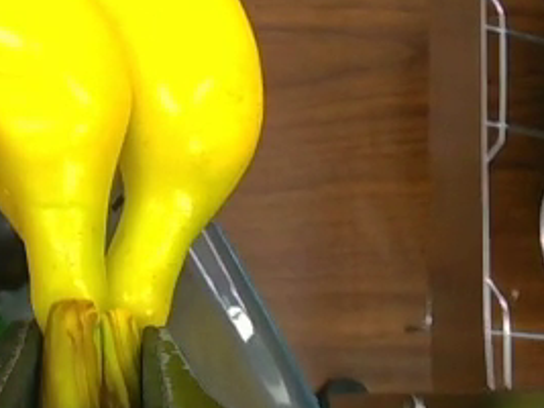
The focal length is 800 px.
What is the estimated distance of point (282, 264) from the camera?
1.113ft

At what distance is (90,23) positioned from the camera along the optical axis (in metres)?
0.133

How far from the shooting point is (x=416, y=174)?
1.235 feet

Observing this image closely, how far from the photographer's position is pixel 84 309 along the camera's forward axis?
12.4 cm

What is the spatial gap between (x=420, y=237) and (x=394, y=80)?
0.243 ft

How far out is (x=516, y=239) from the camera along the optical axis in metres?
0.383

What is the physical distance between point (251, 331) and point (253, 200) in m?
0.102

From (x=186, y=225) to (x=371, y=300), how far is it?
21.9 cm

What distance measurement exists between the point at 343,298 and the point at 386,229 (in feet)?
0.127

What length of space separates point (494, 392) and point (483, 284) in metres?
0.038

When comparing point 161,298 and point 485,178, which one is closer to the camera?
point 161,298

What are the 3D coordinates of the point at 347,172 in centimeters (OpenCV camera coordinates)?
(3.2, -1.4, 36.2)

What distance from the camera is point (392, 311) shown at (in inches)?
14.03

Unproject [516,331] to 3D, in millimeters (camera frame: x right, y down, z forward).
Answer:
(107, 57, 375)

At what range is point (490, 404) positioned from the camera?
254 millimetres

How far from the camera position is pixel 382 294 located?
1.168 feet

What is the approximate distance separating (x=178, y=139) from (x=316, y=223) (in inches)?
8.32

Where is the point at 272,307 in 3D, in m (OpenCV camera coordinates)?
(-0.001, 0.043, 0.333)

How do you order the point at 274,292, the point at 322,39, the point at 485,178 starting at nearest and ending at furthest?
1. the point at 485,178
2. the point at 274,292
3. the point at 322,39

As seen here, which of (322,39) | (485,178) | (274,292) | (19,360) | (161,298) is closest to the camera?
(19,360)

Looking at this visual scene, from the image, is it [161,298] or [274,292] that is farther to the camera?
[274,292]

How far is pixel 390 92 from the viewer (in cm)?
38.0
